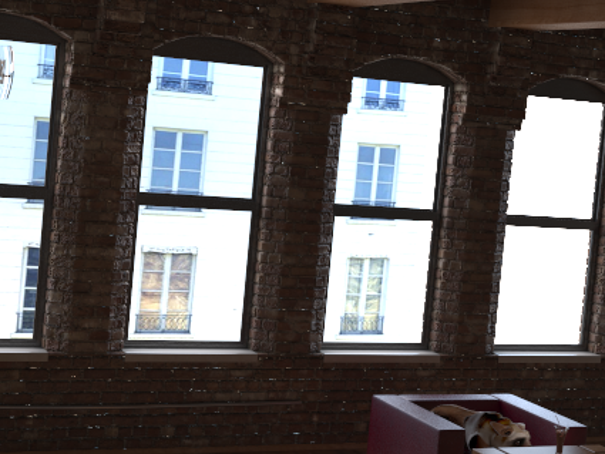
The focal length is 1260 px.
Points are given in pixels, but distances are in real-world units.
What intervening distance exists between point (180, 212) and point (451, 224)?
2093 millimetres

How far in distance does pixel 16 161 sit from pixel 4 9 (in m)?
1.00

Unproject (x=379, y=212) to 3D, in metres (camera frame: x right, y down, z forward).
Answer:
(0.56, -0.11, 9.22)

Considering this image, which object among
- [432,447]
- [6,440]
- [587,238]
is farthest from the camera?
[587,238]

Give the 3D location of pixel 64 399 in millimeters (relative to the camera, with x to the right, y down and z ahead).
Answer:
(-1547, 1118, 8243)

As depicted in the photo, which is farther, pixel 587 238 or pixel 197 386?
pixel 587 238

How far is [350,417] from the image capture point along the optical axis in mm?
9142

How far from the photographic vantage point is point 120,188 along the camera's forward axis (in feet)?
27.0

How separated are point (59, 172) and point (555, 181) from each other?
396 cm

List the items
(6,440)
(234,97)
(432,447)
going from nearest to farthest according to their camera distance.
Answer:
(432,447) < (6,440) < (234,97)

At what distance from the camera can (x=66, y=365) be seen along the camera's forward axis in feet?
27.0

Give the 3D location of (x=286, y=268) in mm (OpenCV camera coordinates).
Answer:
(-110, 285, 8792)

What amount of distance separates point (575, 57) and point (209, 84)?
2.88 m

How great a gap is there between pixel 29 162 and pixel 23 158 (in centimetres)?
5

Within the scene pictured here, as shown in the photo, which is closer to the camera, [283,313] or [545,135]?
[283,313]

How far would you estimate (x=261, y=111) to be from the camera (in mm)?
8770

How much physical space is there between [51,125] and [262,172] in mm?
1515

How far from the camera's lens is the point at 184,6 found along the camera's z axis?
26.9 ft

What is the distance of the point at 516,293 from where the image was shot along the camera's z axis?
982cm

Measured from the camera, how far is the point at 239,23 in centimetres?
839

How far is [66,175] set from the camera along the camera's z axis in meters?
8.12

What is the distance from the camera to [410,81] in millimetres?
9233
